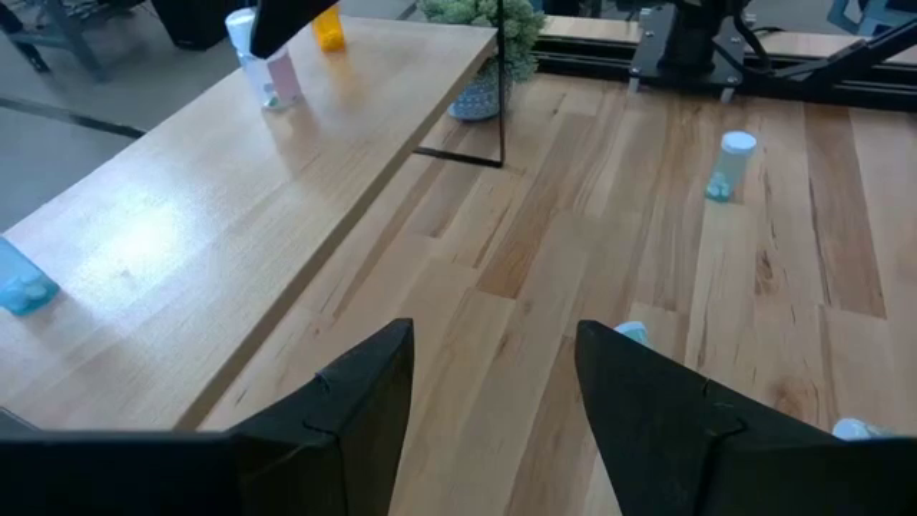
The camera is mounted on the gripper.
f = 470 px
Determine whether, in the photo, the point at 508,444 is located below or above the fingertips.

Below.

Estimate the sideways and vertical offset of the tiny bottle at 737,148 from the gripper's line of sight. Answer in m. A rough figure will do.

Right: 0.23 m, up: 0.01 m.

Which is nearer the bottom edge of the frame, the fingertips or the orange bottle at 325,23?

The fingertips.

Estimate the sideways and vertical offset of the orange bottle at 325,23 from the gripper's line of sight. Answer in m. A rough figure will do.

Left: 0.13 m, up: 0.11 m.

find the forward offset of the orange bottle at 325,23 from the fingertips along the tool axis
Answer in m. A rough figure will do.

0.34 m.

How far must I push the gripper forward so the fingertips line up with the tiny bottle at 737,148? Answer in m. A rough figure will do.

0.31 m.

